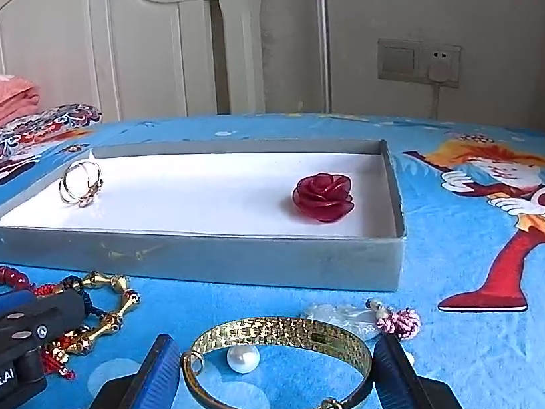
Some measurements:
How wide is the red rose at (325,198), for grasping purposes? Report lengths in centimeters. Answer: 3.9 centimeters
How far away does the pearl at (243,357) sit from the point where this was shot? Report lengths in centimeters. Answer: 16.7 centimeters
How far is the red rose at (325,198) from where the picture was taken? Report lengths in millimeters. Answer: 274 millimeters
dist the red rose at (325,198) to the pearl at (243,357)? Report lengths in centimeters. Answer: 14.0 centimeters
